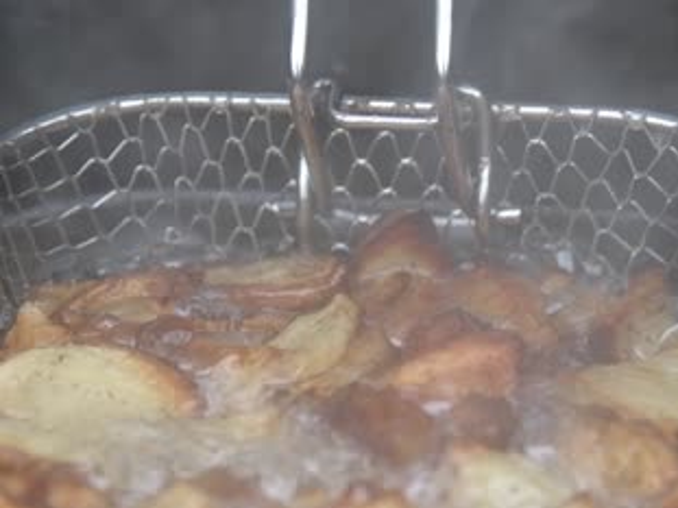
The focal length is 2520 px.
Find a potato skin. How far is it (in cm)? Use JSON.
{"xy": [461, 367], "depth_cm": 78.3}
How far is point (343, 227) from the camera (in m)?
0.917
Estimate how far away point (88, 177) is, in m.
0.938
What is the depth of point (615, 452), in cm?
75.0
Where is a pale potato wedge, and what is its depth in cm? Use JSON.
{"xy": [652, 389], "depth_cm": 78.8}
